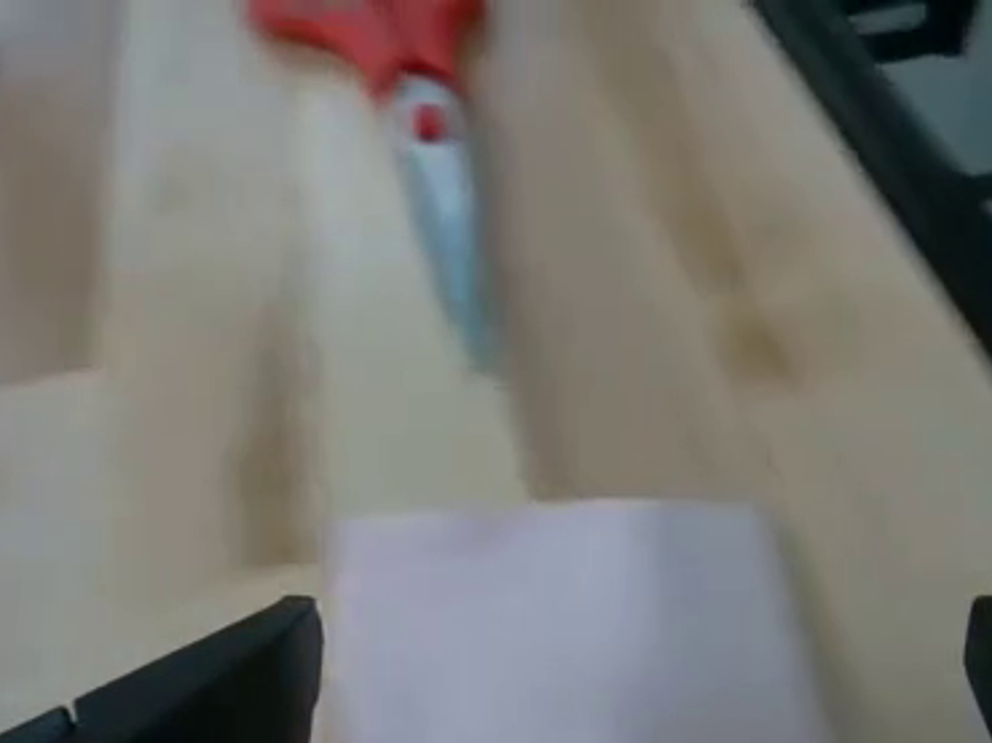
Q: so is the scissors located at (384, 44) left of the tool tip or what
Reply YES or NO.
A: YES.
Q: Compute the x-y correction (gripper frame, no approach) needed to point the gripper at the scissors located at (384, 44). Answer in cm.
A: 7.3cm to the left and 9.4cm up.
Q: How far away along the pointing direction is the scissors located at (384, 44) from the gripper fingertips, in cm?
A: About 20.1cm.
